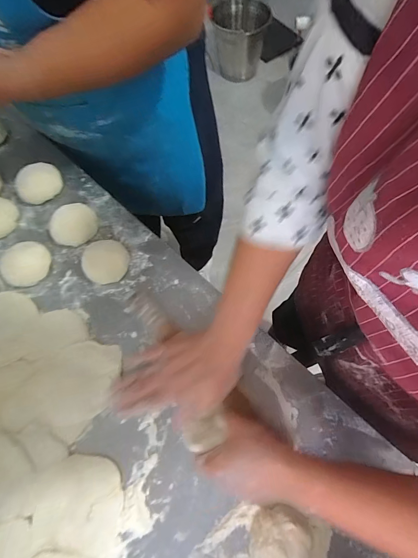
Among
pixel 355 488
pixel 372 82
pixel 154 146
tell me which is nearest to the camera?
pixel 372 82

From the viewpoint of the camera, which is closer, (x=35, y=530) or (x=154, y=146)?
(x=35, y=530)

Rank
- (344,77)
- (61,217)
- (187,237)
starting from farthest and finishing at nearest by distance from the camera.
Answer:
(187,237) > (61,217) > (344,77)

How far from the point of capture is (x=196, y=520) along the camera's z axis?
34.5cm

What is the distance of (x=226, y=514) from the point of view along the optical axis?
13.56 inches

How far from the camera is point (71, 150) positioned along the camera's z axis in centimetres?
61.6

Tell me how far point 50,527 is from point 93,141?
0.587m

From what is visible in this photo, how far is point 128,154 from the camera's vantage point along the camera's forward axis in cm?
63.3

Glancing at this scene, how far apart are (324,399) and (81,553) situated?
33.0 cm

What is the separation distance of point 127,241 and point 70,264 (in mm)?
92

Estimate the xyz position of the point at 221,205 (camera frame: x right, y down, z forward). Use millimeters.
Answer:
(41, -239, 1029)

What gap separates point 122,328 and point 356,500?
1.086 ft

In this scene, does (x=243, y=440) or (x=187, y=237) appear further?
(x=187, y=237)

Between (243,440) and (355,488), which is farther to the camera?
(243,440)

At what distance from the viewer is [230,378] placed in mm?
351

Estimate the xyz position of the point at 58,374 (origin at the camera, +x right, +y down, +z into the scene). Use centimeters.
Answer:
(-19.5, 12.4, 40.6)

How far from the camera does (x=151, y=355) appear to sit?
1.277ft

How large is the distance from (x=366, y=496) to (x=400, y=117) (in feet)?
0.860

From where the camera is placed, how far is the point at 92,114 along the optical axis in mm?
530

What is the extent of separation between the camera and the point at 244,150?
1.625 metres

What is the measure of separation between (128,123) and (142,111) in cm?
3.3

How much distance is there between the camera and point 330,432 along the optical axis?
37.1 centimetres

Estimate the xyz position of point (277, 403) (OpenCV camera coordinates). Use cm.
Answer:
(8.9, 16.2, 39.5)
